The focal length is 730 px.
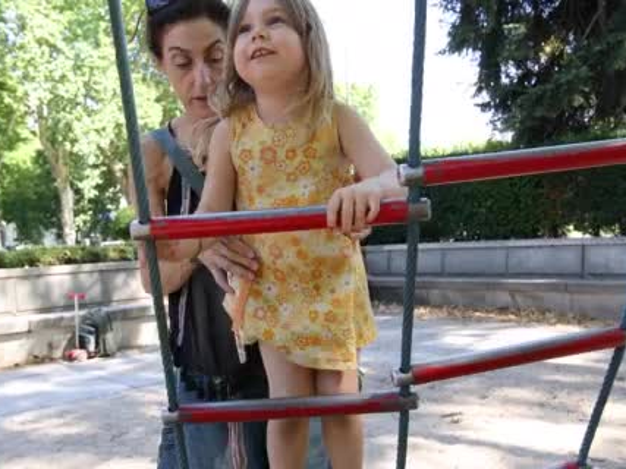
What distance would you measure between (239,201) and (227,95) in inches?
8.3

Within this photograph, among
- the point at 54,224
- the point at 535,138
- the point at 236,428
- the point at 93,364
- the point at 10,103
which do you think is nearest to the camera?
the point at 236,428

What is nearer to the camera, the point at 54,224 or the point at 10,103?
the point at 10,103

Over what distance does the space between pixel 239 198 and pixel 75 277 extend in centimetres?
765

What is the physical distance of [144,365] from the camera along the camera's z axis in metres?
6.58

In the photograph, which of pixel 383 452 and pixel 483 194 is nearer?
pixel 383 452

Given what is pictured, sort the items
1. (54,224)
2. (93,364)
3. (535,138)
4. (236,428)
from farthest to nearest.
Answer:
(54,224)
(535,138)
(93,364)
(236,428)

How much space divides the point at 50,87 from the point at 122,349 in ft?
46.0

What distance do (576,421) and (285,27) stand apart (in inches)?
129

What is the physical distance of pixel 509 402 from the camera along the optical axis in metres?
4.36

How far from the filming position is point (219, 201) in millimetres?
1420

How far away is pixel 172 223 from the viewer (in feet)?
3.54

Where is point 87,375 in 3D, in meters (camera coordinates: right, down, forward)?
(-1.96, 1.23, 6.22)

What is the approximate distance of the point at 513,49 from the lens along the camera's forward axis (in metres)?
9.07

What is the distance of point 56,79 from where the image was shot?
19672 mm

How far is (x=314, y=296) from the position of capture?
1379mm

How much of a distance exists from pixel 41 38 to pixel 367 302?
19916mm

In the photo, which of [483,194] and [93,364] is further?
[483,194]

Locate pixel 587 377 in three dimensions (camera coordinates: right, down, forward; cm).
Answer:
(180, 94, 484)

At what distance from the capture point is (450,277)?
9338mm

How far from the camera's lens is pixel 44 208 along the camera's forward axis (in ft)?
117

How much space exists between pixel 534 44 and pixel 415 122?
914 centimetres

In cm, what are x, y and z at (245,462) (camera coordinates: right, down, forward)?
(-15, 51, 162)
